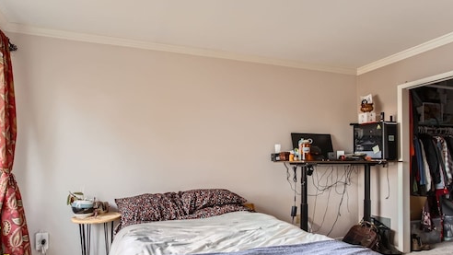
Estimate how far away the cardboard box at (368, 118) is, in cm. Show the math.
Edges: (357, 118), (376, 116)
Actual size ≈ 24.0 cm
Size in pixels = √((376 - 357)² + (118 - 116)²) = 19 px
Focal length ≈ 280 px
Depth = focal length × actual size / size in pixels = 280 × 24.0 / 19 = 353.7 cm
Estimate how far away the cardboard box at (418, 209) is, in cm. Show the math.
Edges: (418, 195), (417, 220)
Actual size ≈ 34.7 cm
Size in pixels = √((418 - 417)² + (220 - 195)²) = 25 px
Depth = focal length × actual size / size in pixels = 280 × 34.7 / 25 = 388.6 cm
